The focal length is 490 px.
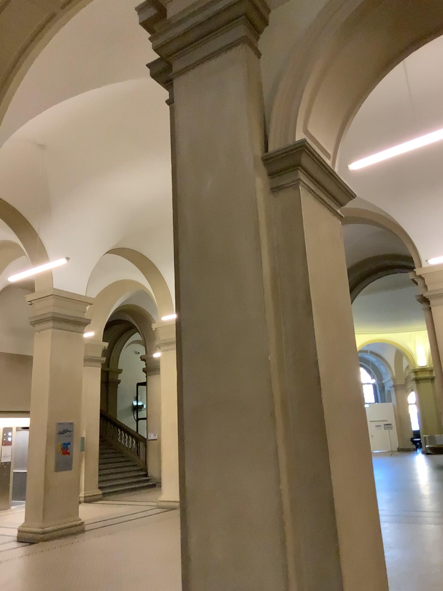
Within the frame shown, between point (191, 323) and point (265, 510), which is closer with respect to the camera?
point (265, 510)

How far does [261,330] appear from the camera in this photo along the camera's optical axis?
2.44 meters

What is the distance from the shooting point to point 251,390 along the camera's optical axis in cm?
240

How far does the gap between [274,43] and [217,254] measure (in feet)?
4.58

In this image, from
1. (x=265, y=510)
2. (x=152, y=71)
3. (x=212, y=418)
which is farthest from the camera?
(x=152, y=71)

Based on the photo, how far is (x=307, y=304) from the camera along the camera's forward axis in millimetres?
2607

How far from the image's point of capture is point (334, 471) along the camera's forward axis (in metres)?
2.35

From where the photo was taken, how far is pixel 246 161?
2742 millimetres

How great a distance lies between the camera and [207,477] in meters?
2.44

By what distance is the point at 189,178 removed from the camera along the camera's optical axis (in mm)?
2934

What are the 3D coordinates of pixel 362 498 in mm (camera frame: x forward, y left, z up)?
(2557, -739, -1092)

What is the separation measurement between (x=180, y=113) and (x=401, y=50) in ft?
4.85

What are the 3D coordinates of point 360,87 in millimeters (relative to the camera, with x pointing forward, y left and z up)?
(3213, -914, 1320)

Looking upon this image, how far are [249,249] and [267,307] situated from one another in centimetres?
33

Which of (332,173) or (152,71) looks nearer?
(332,173)

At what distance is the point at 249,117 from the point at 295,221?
27.4 inches

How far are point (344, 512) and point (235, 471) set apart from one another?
545 millimetres

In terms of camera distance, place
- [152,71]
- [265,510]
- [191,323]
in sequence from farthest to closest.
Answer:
[152,71]
[191,323]
[265,510]

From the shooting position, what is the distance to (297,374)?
2.47 m

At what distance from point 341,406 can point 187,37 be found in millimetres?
2436

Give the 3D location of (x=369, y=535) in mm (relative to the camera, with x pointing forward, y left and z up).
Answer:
(2578, -782, -1295)

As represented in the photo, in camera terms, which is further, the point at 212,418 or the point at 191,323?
the point at 191,323

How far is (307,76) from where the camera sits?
2836 mm
